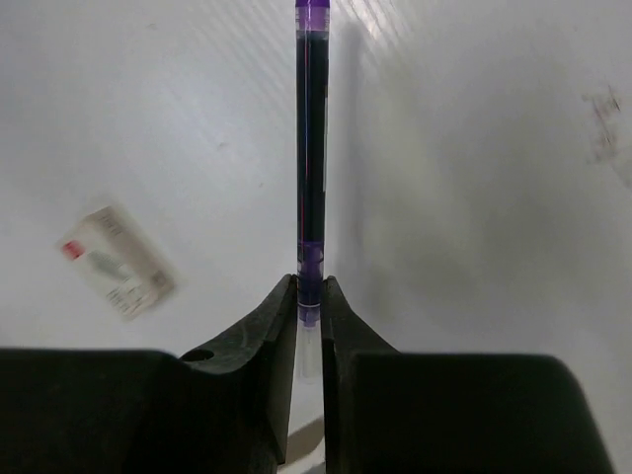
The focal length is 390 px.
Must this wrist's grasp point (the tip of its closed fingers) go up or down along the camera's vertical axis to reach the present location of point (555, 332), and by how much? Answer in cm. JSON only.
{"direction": "down", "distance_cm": 2.6}

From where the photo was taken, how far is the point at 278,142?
0.545 feet

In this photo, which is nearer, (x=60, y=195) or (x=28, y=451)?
(x=28, y=451)

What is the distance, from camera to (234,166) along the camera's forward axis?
0.175 m

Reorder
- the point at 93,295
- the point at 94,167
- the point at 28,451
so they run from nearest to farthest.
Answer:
the point at 28,451 → the point at 94,167 → the point at 93,295

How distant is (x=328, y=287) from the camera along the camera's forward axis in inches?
5.02

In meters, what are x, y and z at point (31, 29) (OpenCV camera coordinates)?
(-0.129, -0.090, 0.168)

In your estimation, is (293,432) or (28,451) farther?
(293,432)

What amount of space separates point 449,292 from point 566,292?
4.9 cm

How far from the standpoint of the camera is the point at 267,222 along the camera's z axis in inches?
7.20

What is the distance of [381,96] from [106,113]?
12.6 cm

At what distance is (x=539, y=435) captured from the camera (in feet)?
0.097

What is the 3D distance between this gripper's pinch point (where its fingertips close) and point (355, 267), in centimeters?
3.9

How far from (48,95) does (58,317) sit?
138 mm

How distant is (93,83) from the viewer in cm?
17.2

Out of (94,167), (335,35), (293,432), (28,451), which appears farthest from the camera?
(94,167)

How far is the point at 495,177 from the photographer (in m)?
0.154

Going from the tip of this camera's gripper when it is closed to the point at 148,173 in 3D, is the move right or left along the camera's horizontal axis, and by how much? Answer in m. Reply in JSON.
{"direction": "left", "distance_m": 0.079}

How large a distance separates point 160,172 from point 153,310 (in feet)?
0.278

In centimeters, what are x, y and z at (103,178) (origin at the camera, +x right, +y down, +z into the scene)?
(-11.0, -2.8, 19.2)

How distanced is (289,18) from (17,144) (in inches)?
6.11

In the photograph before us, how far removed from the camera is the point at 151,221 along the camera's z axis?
0.197 meters

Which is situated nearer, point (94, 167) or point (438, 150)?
point (438, 150)

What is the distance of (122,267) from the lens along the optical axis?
195mm

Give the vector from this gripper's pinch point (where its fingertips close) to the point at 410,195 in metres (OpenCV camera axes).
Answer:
(0.042, -0.036, 0.014)

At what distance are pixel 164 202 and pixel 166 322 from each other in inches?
2.95

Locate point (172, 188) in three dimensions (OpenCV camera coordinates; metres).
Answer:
(-0.073, -0.022, 0.186)
